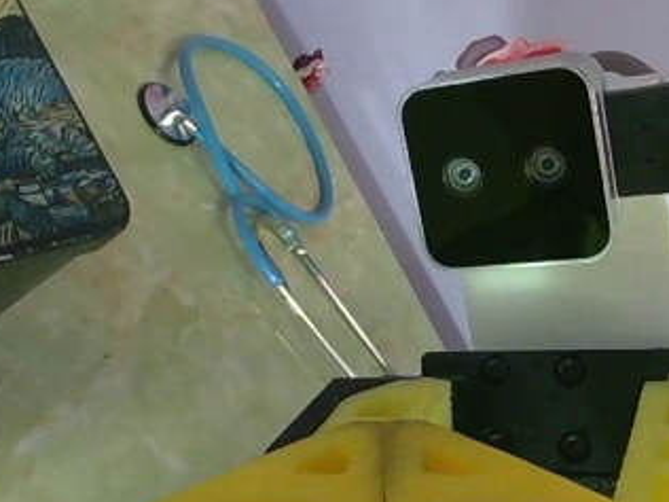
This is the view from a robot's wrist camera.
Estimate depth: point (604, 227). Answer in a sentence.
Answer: Point (604, 227) is at a depth of 168 millimetres.
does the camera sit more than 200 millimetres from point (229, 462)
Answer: yes
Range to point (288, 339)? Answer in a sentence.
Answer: Seen from the camera, point (288, 339) lies at a depth of 516 millimetres.
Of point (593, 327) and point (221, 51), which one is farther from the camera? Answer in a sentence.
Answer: Of point (221, 51) and point (593, 327), the more remote from the camera is point (221, 51).
